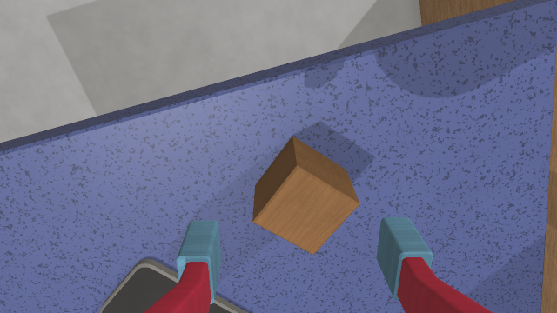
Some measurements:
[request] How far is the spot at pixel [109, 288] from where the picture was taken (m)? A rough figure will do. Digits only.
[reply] 0.29
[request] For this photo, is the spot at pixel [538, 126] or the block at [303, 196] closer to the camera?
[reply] block at [303, 196]
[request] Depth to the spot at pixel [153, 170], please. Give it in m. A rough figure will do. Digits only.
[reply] 0.24
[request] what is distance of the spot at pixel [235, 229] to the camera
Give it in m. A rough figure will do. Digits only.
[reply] 0.26
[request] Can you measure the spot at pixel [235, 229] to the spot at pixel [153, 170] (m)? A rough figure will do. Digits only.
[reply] 0.07
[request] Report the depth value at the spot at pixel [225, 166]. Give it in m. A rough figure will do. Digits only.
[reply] 0.24
